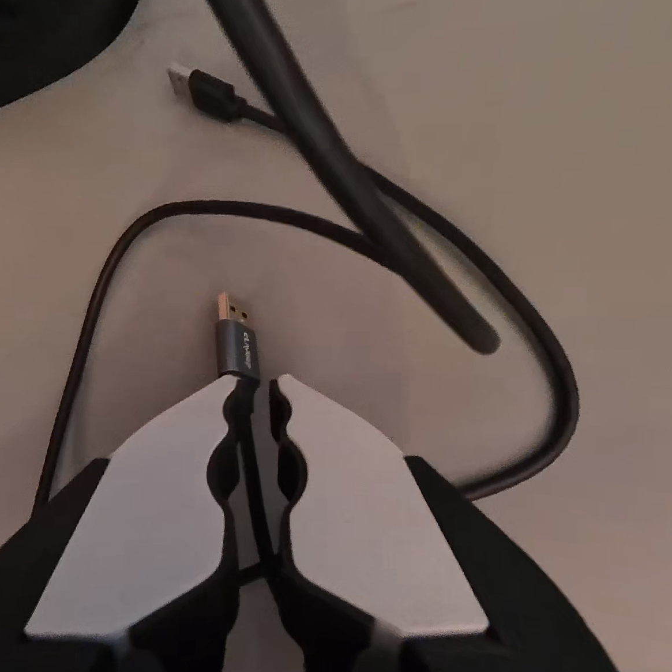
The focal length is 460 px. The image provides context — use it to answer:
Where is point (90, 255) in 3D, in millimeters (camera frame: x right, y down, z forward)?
(-107, -34, 193)

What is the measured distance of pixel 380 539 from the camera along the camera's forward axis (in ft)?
0.247

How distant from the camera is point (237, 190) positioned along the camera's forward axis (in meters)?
0.193

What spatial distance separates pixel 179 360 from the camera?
170 mm

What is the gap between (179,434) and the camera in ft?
0.315

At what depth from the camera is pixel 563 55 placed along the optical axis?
0.631 ft

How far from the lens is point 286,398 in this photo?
114 millimetres

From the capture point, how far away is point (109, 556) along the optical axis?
65 mm

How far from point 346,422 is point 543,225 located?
104 millimetres

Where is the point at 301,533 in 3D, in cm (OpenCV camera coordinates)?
(-0.6, 3.4, 7.4)

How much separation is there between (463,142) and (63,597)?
0.184 metres

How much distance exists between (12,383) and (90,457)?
0.052m

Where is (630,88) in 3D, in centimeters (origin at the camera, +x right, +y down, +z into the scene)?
(9.2, -7.7, 18.4)

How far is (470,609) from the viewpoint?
65 millimetres

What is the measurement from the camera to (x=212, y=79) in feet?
0.641

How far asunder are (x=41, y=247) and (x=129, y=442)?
0.499 feet
